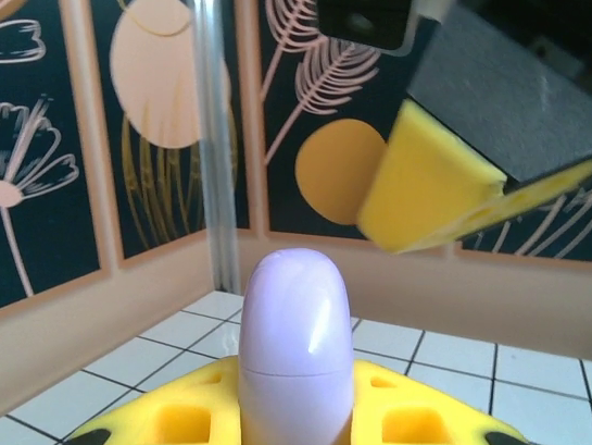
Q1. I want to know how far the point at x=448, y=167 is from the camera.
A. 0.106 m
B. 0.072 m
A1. A

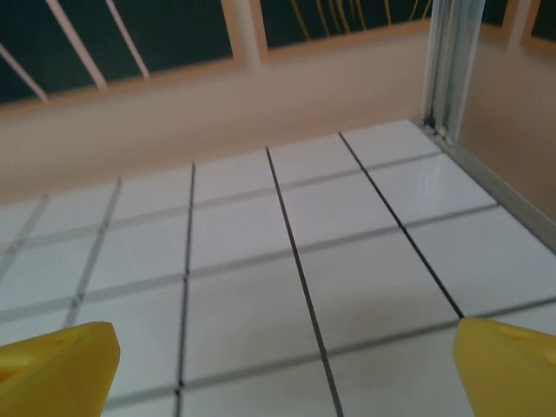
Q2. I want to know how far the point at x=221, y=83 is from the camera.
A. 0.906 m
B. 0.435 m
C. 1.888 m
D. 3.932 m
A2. B

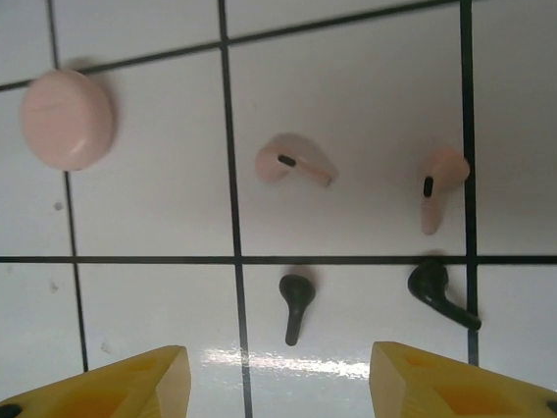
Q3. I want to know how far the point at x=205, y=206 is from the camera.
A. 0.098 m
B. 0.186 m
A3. B

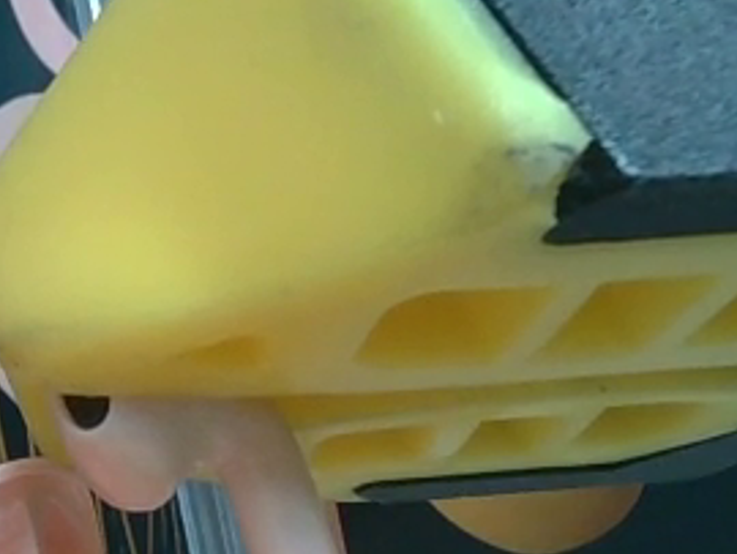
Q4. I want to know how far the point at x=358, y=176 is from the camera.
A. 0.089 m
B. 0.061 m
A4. B

